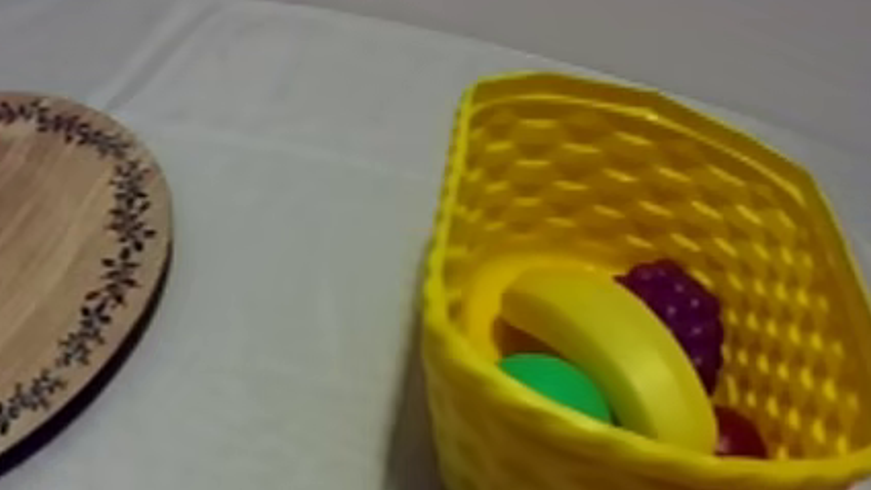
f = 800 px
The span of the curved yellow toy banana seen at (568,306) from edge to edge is 3.5 cm.
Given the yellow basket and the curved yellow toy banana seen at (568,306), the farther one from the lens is the yellow basket.
